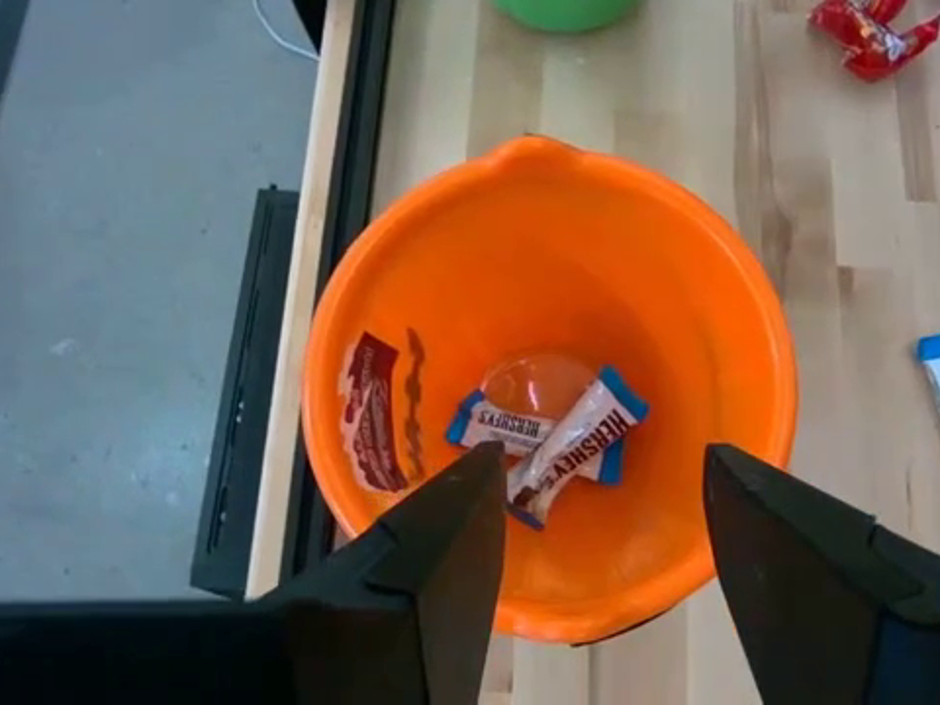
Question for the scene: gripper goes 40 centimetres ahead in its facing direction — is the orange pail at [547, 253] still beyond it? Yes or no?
no

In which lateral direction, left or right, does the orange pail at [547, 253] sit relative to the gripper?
left

